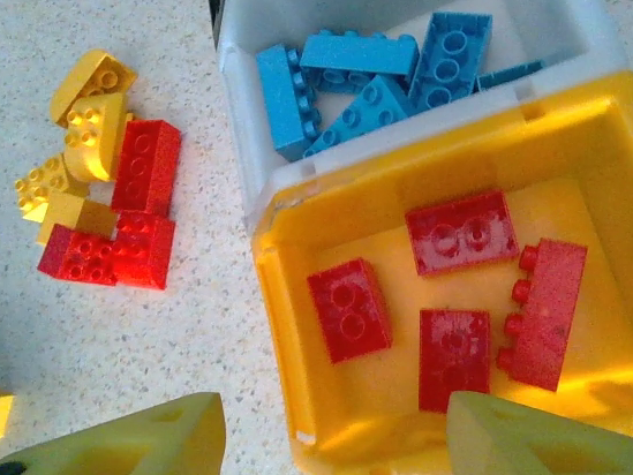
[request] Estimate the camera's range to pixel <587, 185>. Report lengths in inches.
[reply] 8.2in.
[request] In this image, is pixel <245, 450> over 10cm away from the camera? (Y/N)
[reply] Y.
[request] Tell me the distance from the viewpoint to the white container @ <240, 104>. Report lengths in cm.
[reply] 25.6cm.
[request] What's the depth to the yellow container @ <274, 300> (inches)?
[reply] 9.2in.
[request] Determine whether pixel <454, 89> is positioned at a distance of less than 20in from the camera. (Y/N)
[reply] Y.
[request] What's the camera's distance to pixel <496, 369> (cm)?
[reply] 21.3cm.
